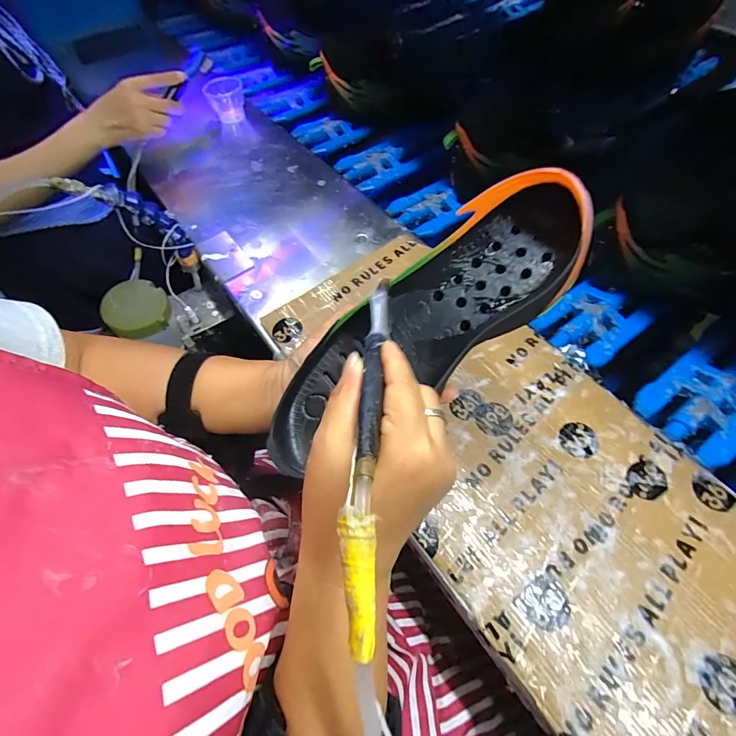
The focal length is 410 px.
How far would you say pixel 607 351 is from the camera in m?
0.467

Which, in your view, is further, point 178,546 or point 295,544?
point 295,544

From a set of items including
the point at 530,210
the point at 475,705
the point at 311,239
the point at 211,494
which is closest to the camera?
the point at 211,494

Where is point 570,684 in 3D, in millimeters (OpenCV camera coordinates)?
(140, 220, 283)

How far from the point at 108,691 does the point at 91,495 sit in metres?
0.074

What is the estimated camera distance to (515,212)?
0.920ft

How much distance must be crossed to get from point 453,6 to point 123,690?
57.31 inches

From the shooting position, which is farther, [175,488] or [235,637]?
[175,488]

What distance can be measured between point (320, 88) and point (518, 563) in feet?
2.781

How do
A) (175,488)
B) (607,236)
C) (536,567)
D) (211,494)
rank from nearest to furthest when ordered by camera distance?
1. (175,488)
2. (211,494)
3. (536,567)
4. (607,236)

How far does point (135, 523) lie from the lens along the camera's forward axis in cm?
18.0

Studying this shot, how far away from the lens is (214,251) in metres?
0.539

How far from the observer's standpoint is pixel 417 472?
181mm

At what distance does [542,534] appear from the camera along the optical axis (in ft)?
1.094

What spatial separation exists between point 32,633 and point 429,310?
258 mm

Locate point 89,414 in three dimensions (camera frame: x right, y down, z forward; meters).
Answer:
(-0.138, 0.023, 0.203)

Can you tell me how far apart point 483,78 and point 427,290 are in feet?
2.565

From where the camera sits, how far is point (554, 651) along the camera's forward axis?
0.293 m

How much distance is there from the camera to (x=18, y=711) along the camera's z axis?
0.402 ft

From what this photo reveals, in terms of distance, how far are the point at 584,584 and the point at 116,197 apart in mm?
565

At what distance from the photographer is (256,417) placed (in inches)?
12.72

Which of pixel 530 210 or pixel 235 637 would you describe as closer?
pixel 235 637

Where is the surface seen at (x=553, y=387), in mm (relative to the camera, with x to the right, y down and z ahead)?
(182, 19, 401)
